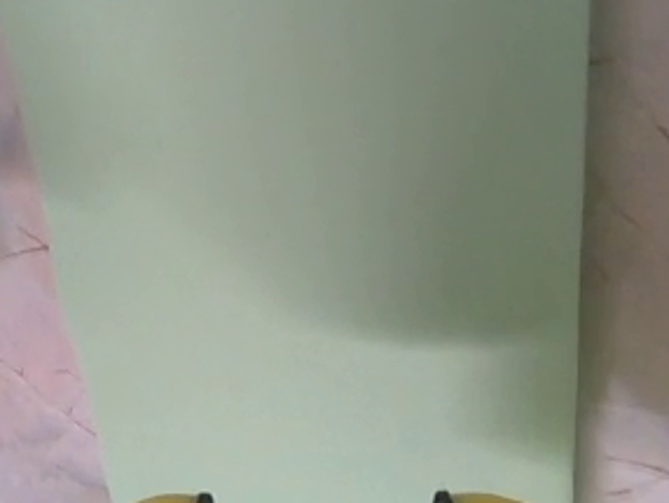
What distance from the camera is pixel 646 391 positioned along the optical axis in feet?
0.328

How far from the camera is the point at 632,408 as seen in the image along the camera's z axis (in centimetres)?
10.2

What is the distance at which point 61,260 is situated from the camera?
0.161m

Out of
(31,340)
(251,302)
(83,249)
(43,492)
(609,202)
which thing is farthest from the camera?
(43,492)

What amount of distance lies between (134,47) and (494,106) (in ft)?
0.182

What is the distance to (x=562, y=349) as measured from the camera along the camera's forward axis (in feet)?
0.342

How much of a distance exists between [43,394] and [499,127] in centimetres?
12.6

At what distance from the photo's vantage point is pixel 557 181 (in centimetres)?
9.5

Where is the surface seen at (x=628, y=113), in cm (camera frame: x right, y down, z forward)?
(2.8, -1.3, 8.7)

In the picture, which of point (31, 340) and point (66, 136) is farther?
point (31, 340)

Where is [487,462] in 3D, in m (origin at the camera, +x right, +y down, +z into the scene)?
(0.019, 0.026, 0.119)

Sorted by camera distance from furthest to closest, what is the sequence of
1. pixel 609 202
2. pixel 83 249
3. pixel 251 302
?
pixel 83 249 > pixel 251 302 > pixel 609 202

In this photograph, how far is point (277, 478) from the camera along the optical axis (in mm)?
149

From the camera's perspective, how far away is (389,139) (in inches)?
4.17

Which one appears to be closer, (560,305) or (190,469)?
(560,305)

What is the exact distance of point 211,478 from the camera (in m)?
0.161

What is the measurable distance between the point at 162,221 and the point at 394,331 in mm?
42

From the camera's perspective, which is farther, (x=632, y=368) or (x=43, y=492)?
(x=43, y=492)

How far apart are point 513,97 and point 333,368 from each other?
0.168ft

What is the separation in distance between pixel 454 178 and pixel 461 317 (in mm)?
18

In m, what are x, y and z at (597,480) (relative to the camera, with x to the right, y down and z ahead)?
(0.031, 0.026, 0.109)

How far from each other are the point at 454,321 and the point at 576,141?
0.030 meters

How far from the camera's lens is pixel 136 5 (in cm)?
12.2
